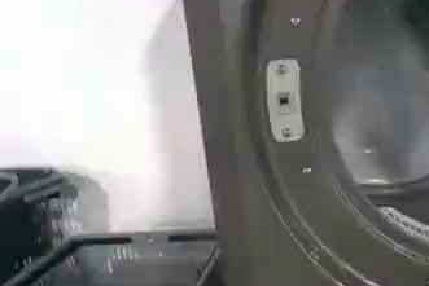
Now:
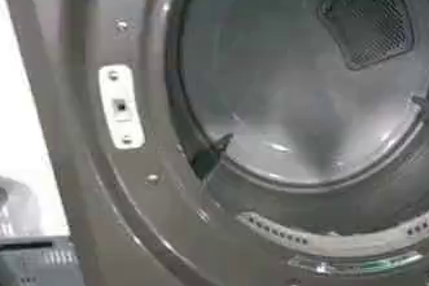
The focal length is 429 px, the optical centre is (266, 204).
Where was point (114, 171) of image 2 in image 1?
[272, 164]
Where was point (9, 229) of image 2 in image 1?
[77, 226]
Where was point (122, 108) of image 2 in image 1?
[285, 101]
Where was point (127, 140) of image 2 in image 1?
[287, 133]
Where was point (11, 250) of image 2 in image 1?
[91, 245]
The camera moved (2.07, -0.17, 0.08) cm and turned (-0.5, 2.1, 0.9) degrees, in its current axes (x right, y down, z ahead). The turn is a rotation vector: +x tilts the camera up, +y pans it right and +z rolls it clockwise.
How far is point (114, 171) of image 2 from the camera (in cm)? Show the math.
Match in image 1: (272, 164)
Lens distortion: small
Corrected for the turn = (272, 164) rotated by (0.5, -2.1, -0.9) degrees = (256, 160)
Shift in x = 256 - 114 = 142 px
Pixels from centre = 256 - 266 = -10 px
Depth = (focal length × move right - pixels from centre × move ahead) / shift = (429 × 2.07 - (-10) × 0.08) / 142 = (888.03 - (-0.8)) / 142 = 888.83 / 142 = 6.3 cm
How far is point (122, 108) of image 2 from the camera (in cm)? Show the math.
Match in image 1: (285, 101)
Lens distortion: small
Corrected for the turn = (285, 101) rotated by (0.5, -2.1, -0.9) degrees = (268, 97)
Shift in x = 268 - 122 = 146 px
Pixels from centre = 268 - 266 = 2 px
Depth = (focal length × move right - pixels from centre × move ahead) / shift = (429 × 2.07 - 2 × 0.08) / 146 = (888.03 - 0.16) / 146 = 887.87 / 146 = 6.1 cm
